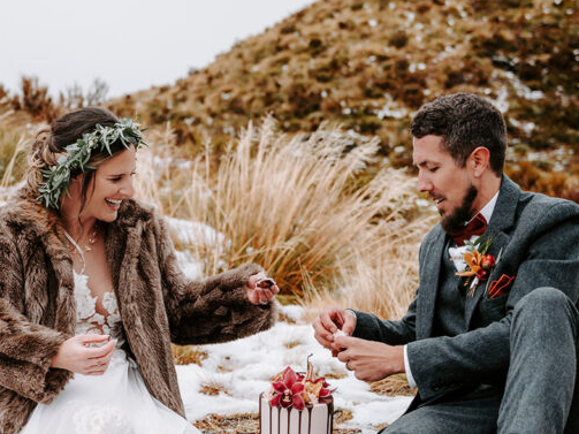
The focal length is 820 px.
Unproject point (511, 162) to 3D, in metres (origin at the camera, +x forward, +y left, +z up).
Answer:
(18.07, -4.64, 1.11)

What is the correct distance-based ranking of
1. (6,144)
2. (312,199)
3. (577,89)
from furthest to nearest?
(577,89) > (6,144) > (312,199)

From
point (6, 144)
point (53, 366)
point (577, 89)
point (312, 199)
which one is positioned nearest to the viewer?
point (53, 366)

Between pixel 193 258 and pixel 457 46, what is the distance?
833 inches

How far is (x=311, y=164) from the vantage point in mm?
6841

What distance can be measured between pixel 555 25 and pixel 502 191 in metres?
25.8

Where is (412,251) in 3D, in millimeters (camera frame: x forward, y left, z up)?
(6949, -1009, -293)

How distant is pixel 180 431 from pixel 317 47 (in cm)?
2542

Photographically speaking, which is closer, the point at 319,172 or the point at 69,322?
the point at 69,322

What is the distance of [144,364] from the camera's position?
2780mm

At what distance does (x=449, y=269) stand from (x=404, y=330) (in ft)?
1.02

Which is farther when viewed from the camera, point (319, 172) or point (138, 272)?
point (319, 172)

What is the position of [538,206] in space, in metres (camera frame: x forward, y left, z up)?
(2.67, -0.77, 0.03)

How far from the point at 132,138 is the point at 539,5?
27560 mm

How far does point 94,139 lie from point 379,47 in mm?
24488

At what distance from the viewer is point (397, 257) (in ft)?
22.9

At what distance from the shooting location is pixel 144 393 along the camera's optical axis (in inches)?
108

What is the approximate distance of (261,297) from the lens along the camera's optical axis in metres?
2.94

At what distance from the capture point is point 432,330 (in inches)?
113

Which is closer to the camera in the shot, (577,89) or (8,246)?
(8,246)

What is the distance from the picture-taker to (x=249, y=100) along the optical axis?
2416 cm

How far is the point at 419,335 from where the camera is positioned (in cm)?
288

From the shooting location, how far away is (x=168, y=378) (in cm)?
288
